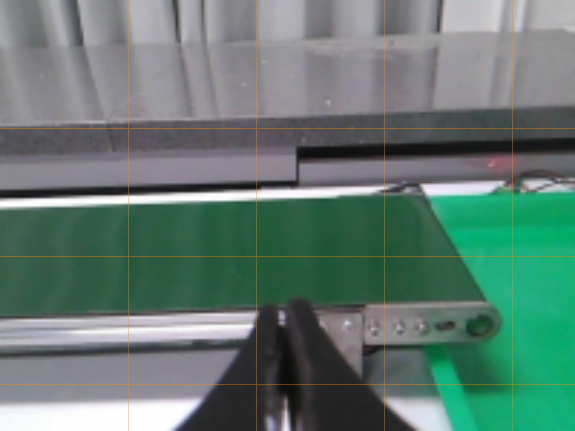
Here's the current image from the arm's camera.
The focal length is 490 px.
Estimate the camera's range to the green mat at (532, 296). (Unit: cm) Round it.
40 centimeters or so.
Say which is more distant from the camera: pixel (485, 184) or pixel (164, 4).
Pixel (164, 4).
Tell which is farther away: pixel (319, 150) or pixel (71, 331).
Pixel (319, 150) is farther.
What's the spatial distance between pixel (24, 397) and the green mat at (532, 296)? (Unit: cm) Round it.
Close to 38 centimeters.
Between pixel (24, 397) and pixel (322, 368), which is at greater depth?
That's pixel (24, 397).
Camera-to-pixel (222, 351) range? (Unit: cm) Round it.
Maybe 37 centimeters.
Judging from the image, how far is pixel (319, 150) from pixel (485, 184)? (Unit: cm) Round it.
It comes to 21 centimeters.
